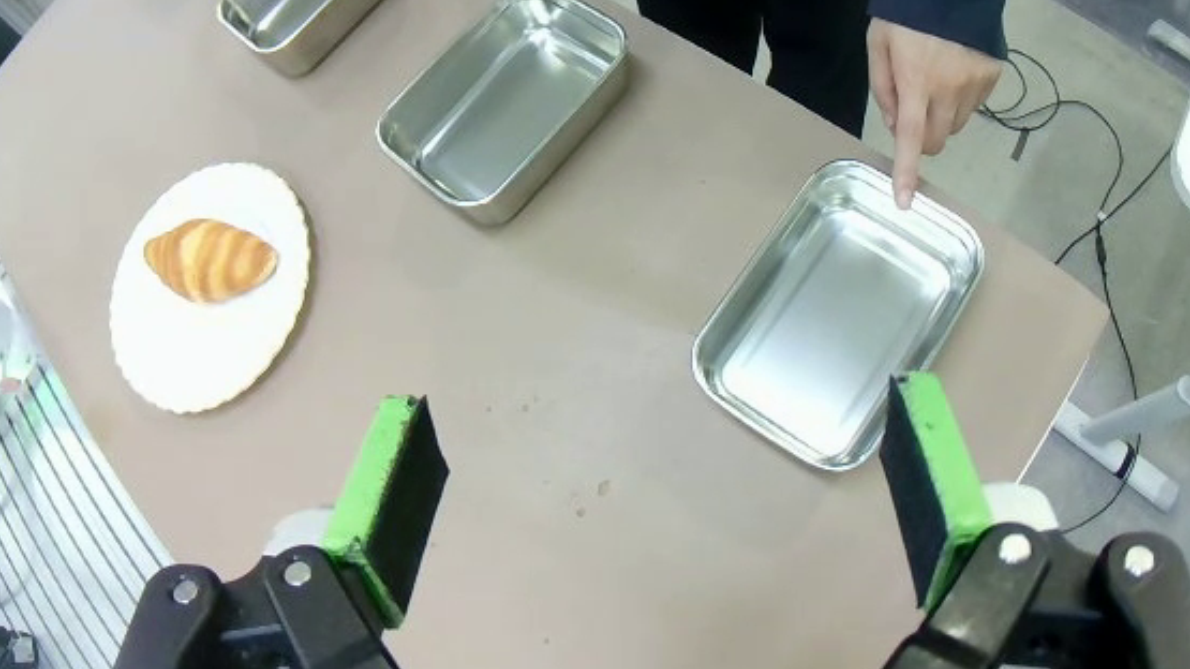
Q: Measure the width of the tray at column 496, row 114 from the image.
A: ~18.9 cm.
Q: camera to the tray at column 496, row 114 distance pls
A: ~62.2 cm.
